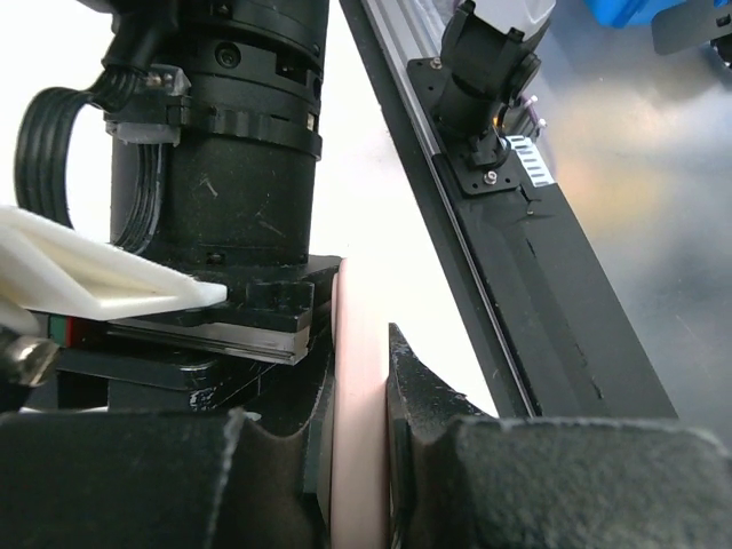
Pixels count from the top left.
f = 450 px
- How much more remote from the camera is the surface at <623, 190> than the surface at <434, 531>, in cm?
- Around 46.6 centimeters deeper.
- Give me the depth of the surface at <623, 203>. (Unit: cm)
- It's about 50.9 centimeters away.
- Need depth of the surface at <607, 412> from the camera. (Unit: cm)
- Approximately 40.0 centimeters.
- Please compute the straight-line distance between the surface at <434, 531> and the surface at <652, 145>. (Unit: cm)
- About 64.6 centimeters.
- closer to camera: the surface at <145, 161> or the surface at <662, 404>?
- I'd say the surface at <145, 161>.
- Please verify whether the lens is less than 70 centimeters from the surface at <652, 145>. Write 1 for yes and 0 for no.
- 1
